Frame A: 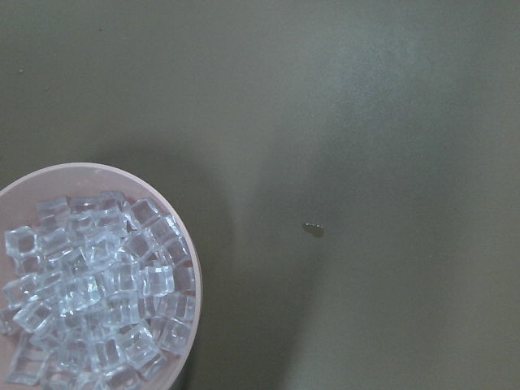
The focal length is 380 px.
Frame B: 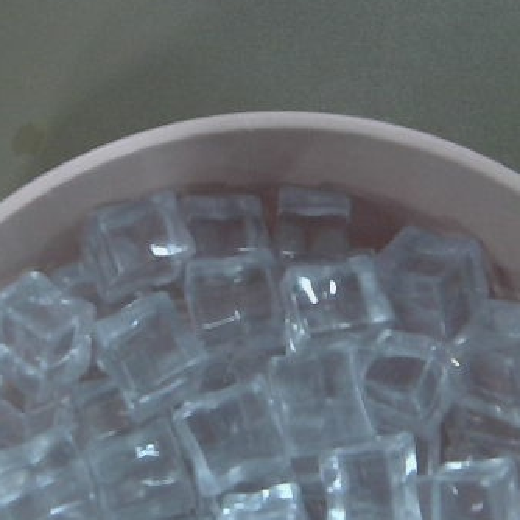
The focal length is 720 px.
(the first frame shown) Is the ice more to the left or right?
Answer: left
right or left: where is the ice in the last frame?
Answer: right
